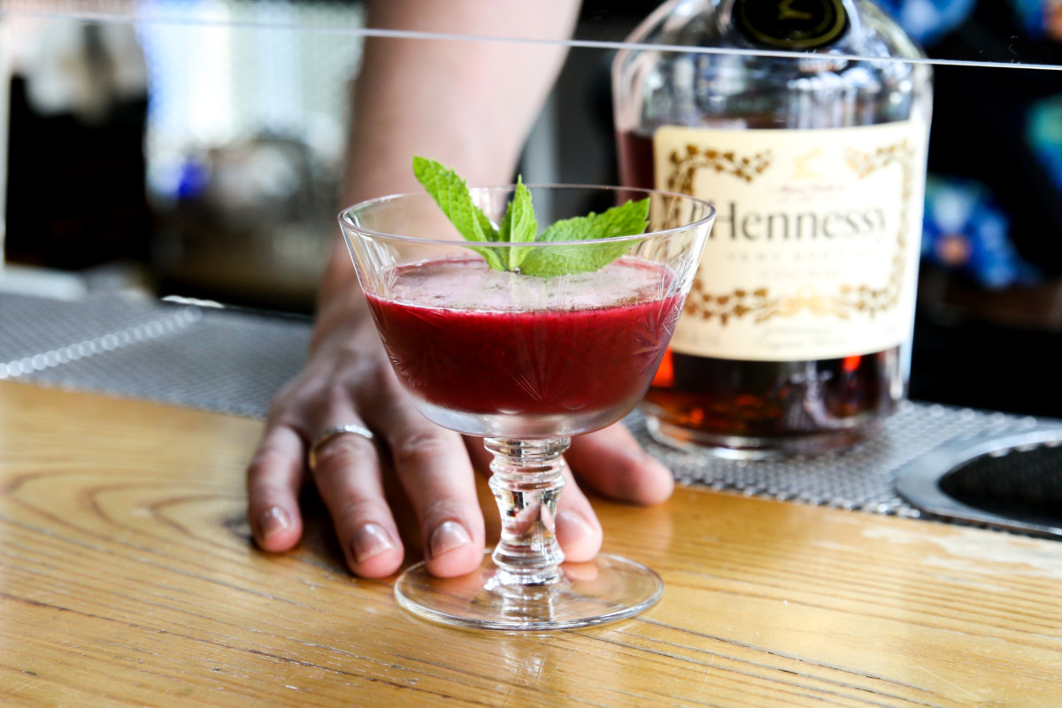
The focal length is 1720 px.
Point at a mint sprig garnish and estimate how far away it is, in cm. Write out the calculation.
Pixel: (527, 227)
Edge pixels: (413, 172), (627, 250)
Apparent size = sqrt((627 - 413)^2 + (250 - 172)^2) = 228 px
True size ≈ 6.1 cm
Distance = focal length * true size / apparent size = 1720 * 6.1 / 228 = 46.0 cm
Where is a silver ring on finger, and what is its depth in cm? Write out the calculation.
Pixel: (335, 434)
Edge pixels: (307, 456), (363, 426)
Apparent size = sqrt((363 - 307)^2 + (456 - 426)^2) = 64 px
True size ≈ 1.9 cm
Distance = focal length * true size / apparent size = 1720 * 1.9 / 64 = 51.1 cm
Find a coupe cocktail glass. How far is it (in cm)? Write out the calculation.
Pixel: (525, 377)
Edge pixels: (511, 189), (534, 628)
Apparent size = sqrt((534 - 511)^2 + (628 - 189)^2) = 440 px
True size ≈ 11.4 cm
Distance = focal length * true size / apparent size = 1720 * 11.4 / 440 = 44.6 cm
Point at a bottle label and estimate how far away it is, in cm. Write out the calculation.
Pixel: (800, 238)
Edge pixels: (702, 257), (920, 214)
Apparent size = sqrt((920 - 702)^2 + (257 - 214)^2) = 222 px
True size ≈ 7.1 cm
Distance = focal length * true size / apparent size = 1720 * 7.1 / 222 = 55.0 cm
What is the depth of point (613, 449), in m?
0.532
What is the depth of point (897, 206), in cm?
55.3
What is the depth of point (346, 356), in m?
0.561
